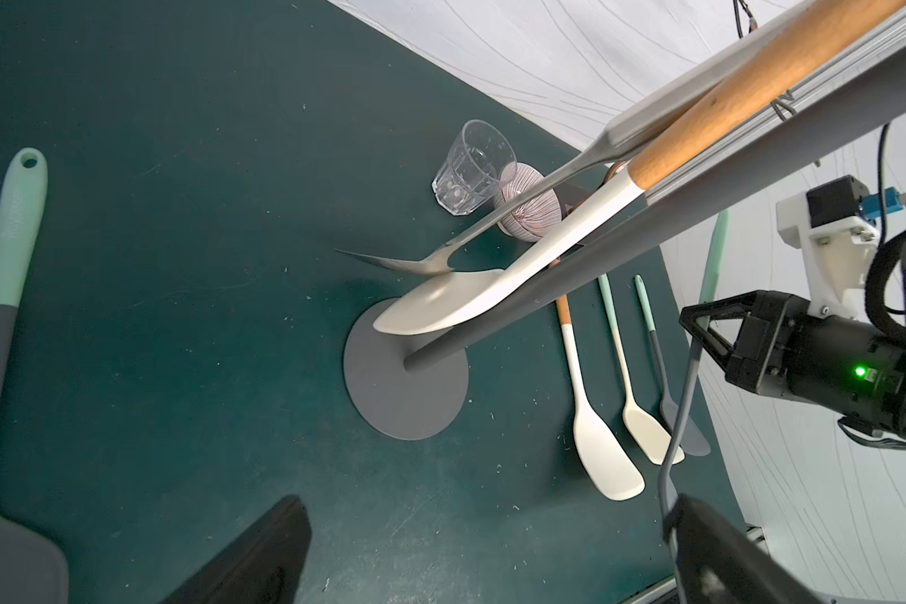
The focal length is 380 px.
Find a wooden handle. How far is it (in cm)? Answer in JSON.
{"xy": [860, 1], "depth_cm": 11.4}
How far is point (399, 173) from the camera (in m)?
0.474
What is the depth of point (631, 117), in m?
0.189
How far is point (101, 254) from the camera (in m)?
0.274
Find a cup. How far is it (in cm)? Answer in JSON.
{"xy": [476, 170], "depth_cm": 44.2}
